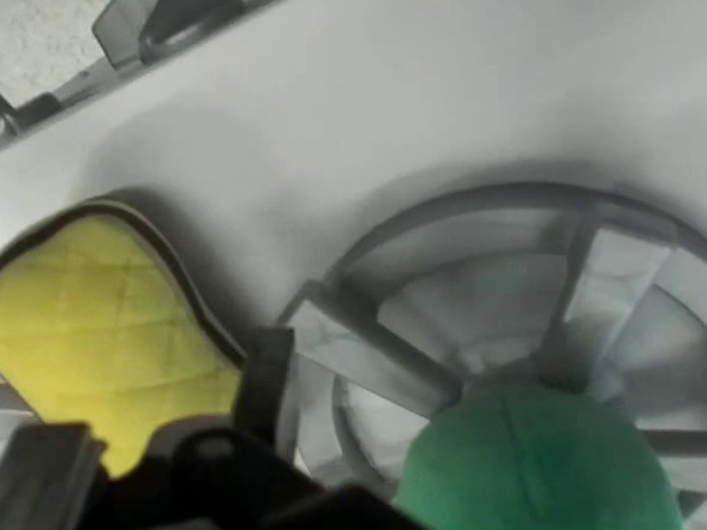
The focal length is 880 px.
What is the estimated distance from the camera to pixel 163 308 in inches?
8.43

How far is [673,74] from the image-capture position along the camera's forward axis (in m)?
0.196

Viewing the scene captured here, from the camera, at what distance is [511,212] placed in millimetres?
212

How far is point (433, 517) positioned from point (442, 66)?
0.104 m

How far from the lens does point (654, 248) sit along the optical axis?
0.194m

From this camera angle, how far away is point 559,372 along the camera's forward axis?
0.217m

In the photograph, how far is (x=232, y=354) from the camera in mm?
235

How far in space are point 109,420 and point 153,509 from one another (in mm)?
107

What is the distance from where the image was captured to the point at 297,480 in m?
0.109

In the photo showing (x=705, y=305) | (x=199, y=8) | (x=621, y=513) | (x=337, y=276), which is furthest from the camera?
(x=199, y=8)

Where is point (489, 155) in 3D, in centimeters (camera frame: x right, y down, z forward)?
(3.3, -2.7, 21.6)

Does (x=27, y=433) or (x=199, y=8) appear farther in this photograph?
(x=199, y=8)

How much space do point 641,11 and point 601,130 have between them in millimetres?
29

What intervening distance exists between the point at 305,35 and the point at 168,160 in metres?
0.052

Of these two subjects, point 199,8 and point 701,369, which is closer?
point 701,369

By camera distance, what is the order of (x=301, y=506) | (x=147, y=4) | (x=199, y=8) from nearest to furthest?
(x=301, y=506) → (x=199, y=8) → (x=147, y=4)

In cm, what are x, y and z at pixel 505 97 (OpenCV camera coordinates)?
(3.6, -4.0, 20.7)

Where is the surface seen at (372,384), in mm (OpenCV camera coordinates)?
(5, 31, 228)

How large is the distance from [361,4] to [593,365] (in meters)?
0.102

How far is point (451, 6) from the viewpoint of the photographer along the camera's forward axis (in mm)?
200

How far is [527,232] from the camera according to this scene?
21.4 cm

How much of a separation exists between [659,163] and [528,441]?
7.3 centimetres
